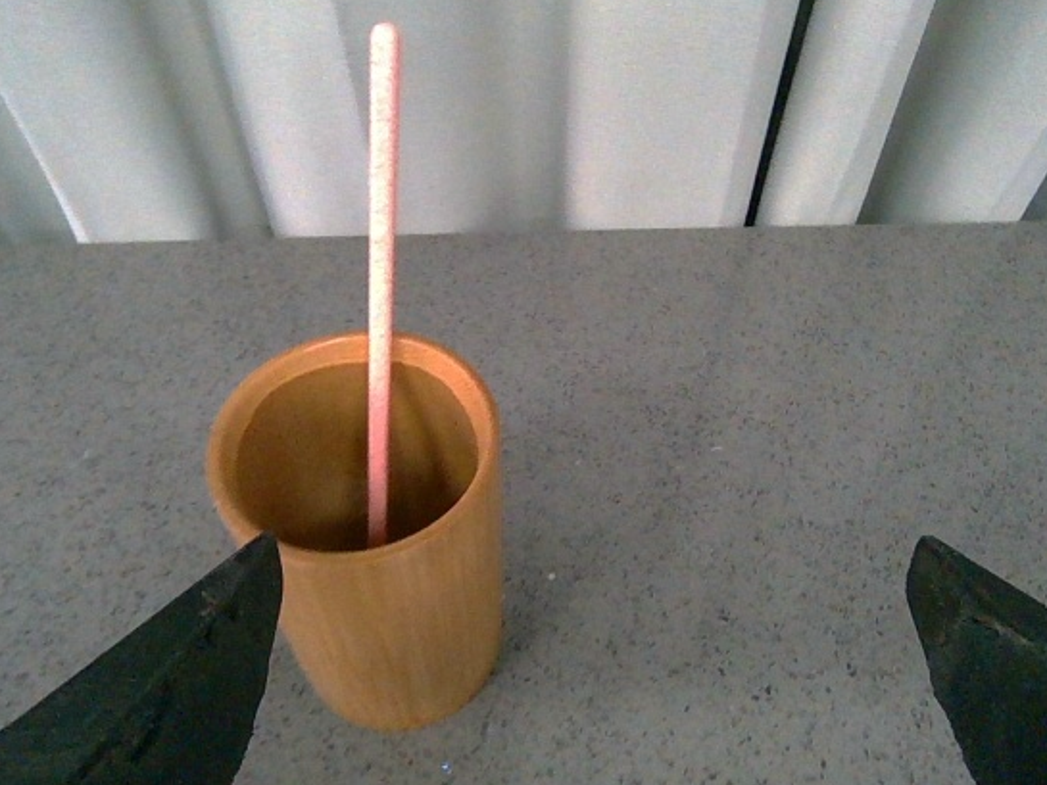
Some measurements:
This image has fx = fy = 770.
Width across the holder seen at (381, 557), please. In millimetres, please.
73 mm
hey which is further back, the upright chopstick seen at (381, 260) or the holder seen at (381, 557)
the upright chopstick
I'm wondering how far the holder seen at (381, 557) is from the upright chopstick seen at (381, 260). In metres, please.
0.087 m
